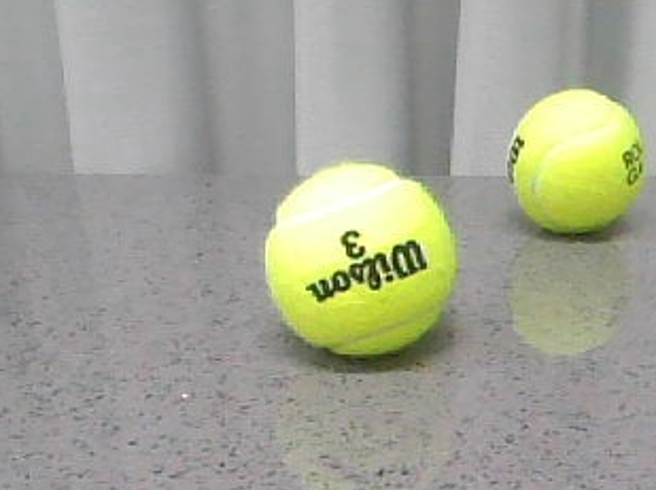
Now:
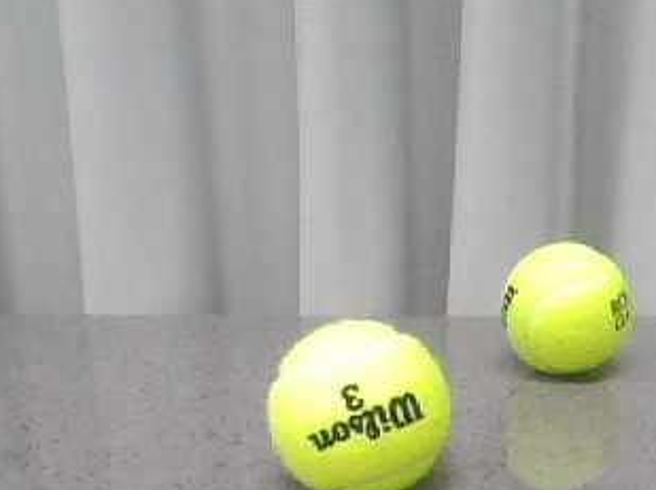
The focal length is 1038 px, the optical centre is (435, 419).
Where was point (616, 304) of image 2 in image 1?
[629, 156]
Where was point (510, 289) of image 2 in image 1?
[517, 141]
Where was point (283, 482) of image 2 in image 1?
[282, 338]
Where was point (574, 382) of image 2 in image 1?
[583, 241]
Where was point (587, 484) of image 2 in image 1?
[595, 341]
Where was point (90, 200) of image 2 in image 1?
[74, 48]
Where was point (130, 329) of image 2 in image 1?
[121, 188]
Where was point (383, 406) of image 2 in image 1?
[385, 254]
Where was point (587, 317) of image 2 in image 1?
[597, 169]
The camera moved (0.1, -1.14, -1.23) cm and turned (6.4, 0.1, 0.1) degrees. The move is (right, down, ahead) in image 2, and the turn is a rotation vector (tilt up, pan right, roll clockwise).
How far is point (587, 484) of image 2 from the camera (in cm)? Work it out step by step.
Same point in image 1: (595, 341)
Lens distortion: small
With the camera's turn undone = (595, 341) rotated by (-6.4, -0.1, -0.1) degrees = (593, 457)
Disparity in y = 457 - 484 = -27 px
Pixels from centre = 457 - 419 = 38 px
Depth = (focal length × move down - pixels from centre × move ahead) / disparity = (1038 × (-1.14) - 38 × (-1.23)) / (-27) = (-1183.32 - (-46.74)) / (-27) = -1136.58 / (-27) = 42.1 cm
